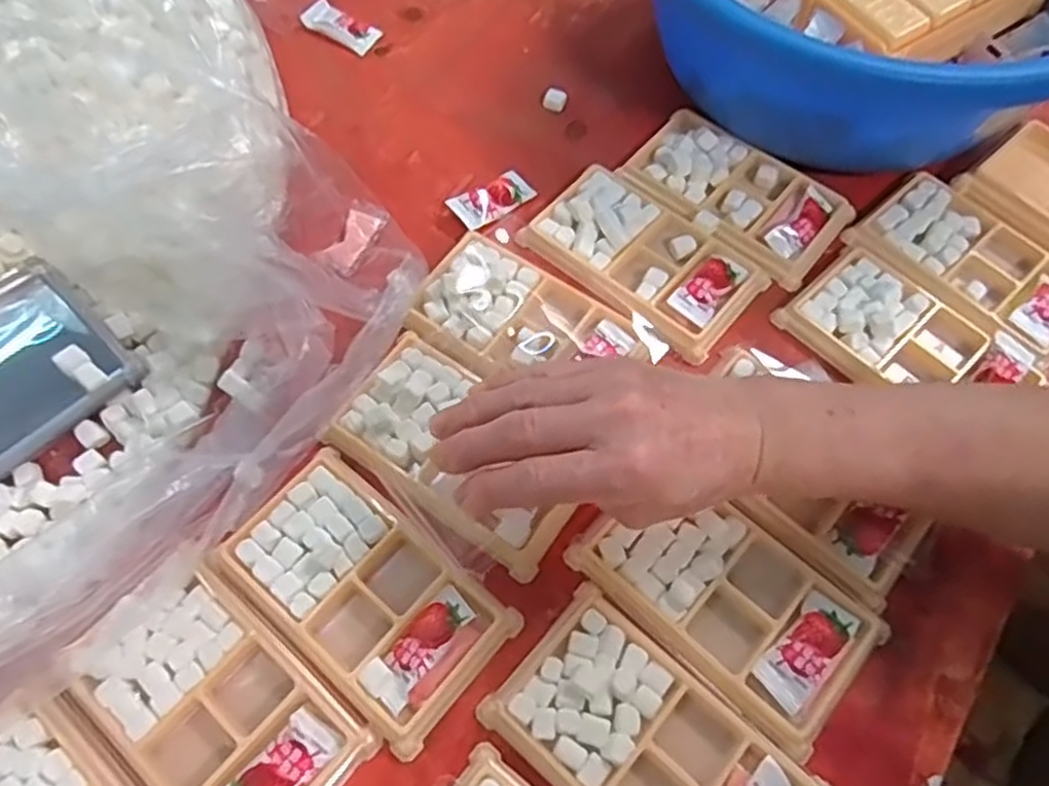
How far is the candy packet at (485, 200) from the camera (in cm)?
47.3
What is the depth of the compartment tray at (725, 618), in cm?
36.0
